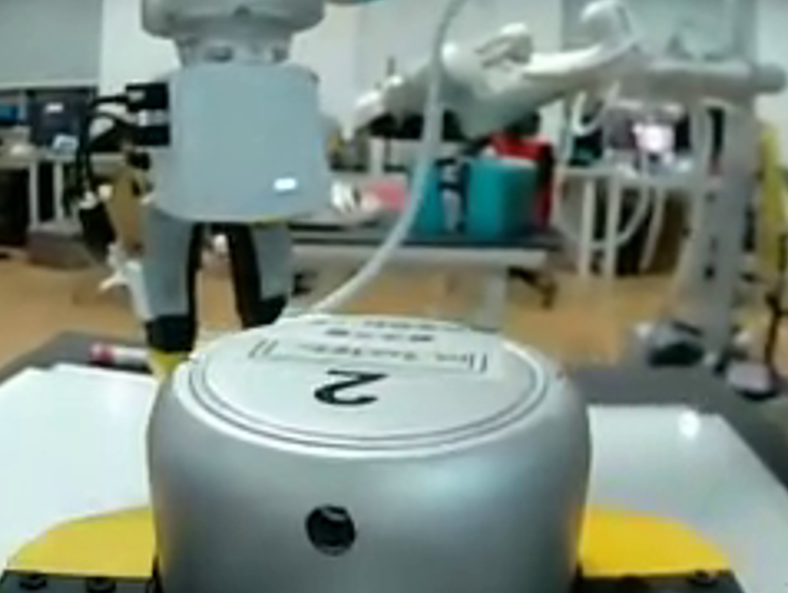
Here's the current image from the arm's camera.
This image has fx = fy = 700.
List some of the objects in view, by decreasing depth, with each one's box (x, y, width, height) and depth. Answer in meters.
1. white desk: [556, 162, 162, 120], 4.691 m
2. teal container: [467, 156, 73, 86], 1.476 m
3. white desk: [291, 222, 262, 109], 1.445 m

